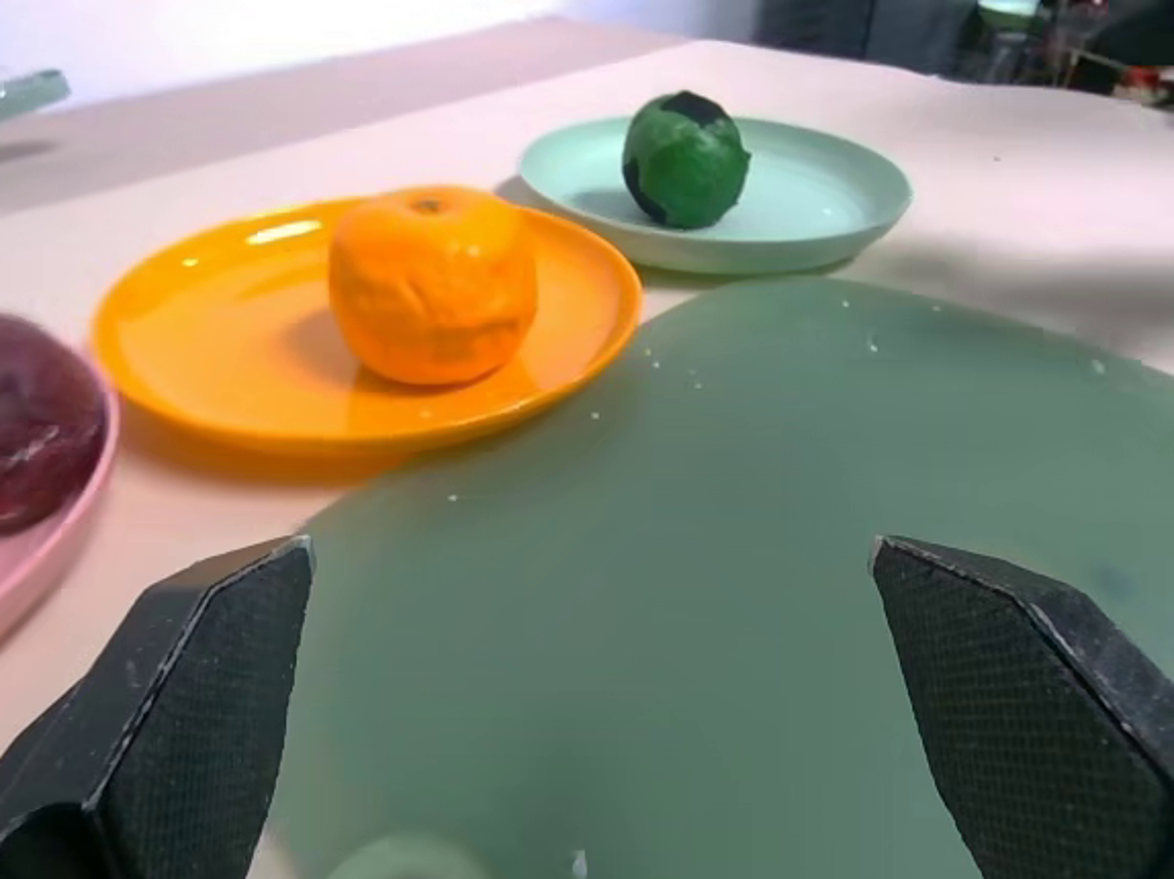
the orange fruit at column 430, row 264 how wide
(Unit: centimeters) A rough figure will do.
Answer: 7 cm.
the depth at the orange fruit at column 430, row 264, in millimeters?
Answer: 254 mm.
